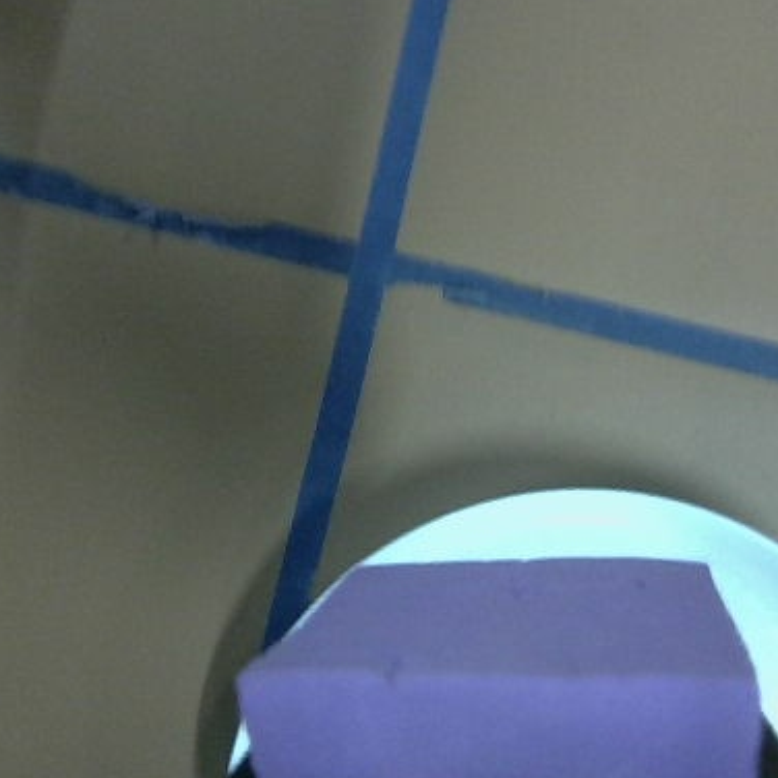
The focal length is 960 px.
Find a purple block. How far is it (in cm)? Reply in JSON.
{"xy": [501, 710], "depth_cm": 12.0}
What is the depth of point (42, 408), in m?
0.264
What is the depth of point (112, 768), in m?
0.270
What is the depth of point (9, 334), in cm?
26.3
